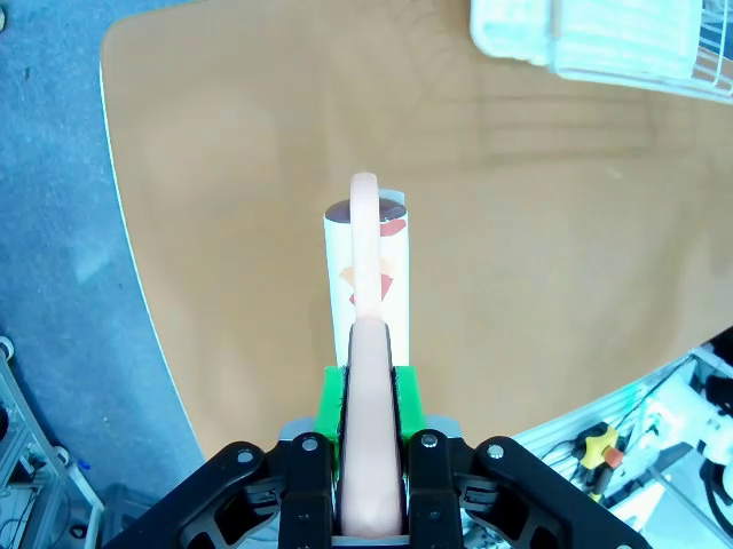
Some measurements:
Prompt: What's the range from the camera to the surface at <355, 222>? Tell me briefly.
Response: Around 6.3in.

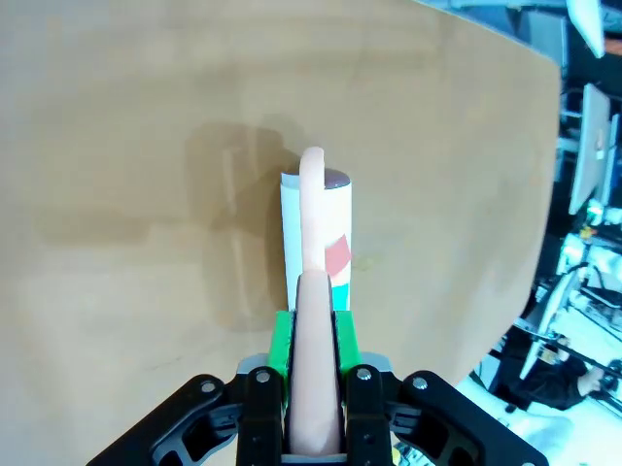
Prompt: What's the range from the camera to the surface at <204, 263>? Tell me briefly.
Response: Around 7.7in.

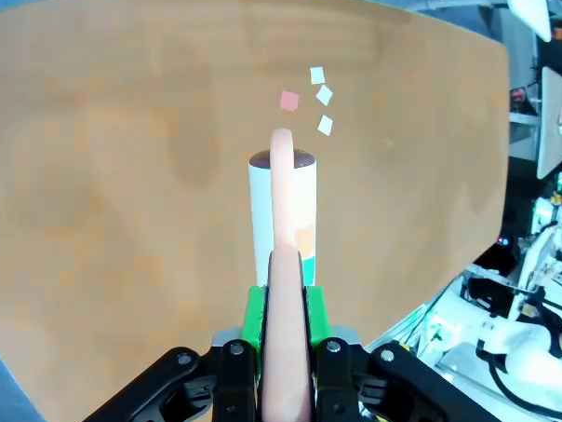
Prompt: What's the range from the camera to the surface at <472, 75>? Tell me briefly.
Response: Around 23.9in.

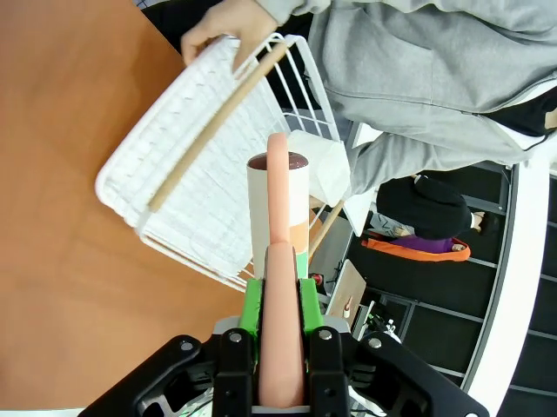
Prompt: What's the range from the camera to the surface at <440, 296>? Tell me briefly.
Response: Around 158.3in.

